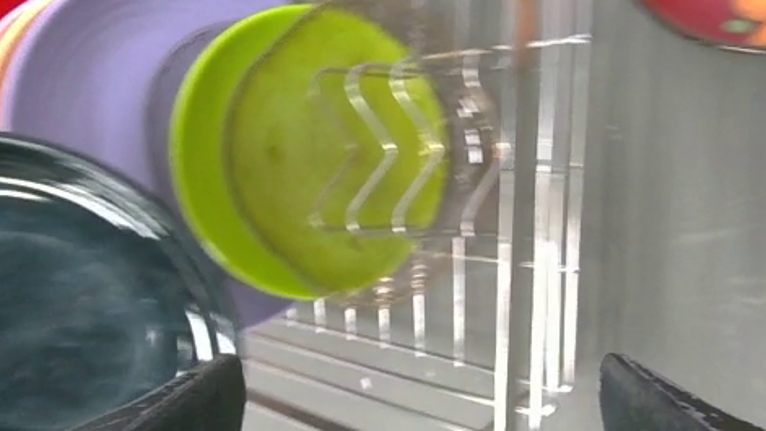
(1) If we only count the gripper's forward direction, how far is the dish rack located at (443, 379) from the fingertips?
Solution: About 0.133 metres.
